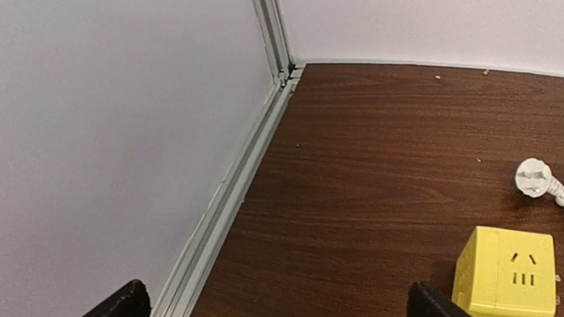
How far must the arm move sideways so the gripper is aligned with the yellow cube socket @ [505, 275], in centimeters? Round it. 14 right
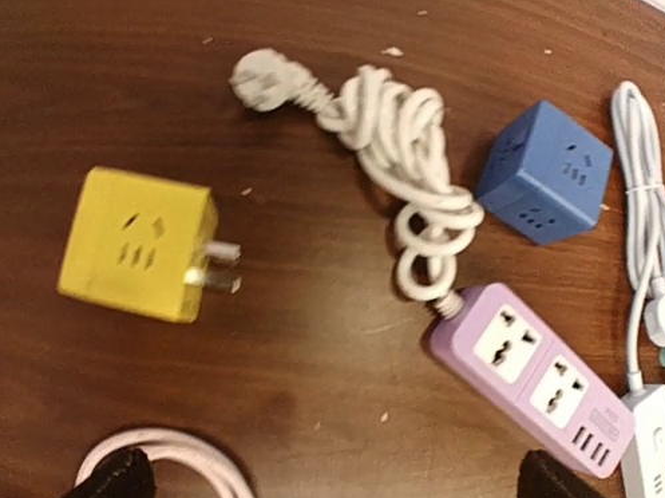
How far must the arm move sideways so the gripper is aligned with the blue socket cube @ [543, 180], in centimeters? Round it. 11 right
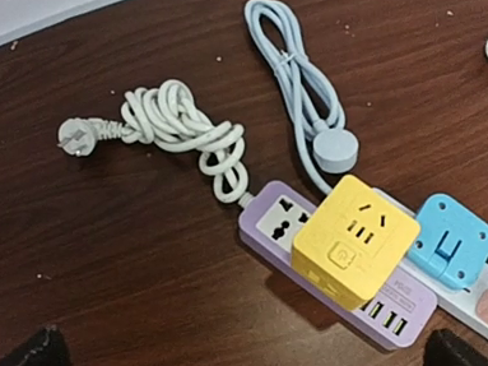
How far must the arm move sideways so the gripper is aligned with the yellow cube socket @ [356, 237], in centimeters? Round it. 6 right
